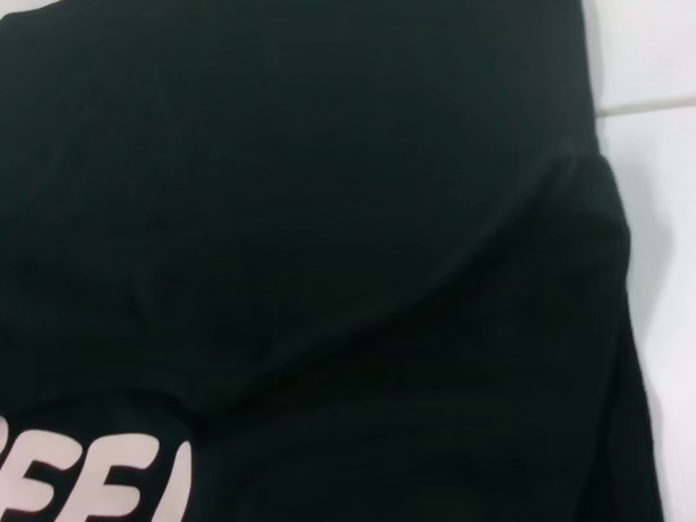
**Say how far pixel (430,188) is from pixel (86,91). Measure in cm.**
26.0 cm.

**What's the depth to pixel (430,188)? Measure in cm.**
29.3 cm.

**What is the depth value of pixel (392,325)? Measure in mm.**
261 mm.

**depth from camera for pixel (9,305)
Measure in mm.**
341 mm.

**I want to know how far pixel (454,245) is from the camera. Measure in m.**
0.272 m.

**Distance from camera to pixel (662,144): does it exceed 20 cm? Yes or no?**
Yes.

